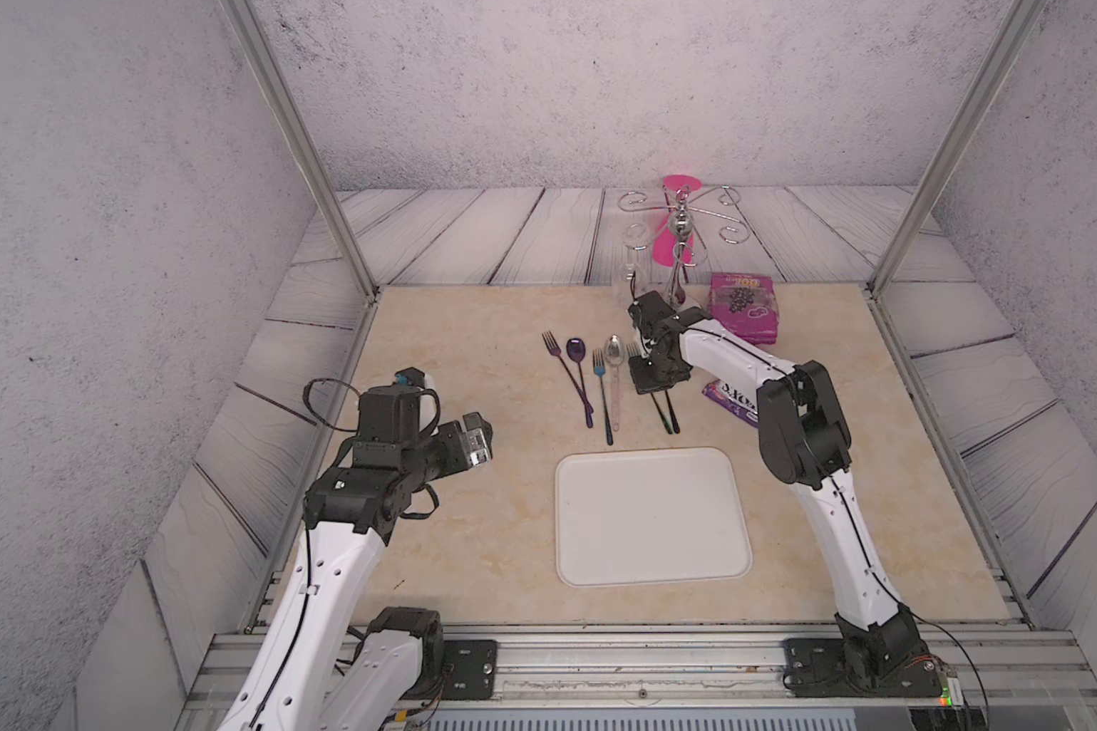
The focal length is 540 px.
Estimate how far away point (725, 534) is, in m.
0.867
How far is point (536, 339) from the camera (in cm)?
113.4
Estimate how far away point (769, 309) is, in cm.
110.2
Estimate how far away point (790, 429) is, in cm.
62.2
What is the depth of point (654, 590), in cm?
81.5
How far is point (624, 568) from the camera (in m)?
0.833
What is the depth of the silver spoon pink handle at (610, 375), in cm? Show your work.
Opposite edges: (610, 334), (610, 416)
Actual span ≈ 17.0 cm
Apparent span = 416 - 334 = 82 px
Depth = focal length · actual span / apparent span = 540 · 17.0 / 82 = 112.0 cm
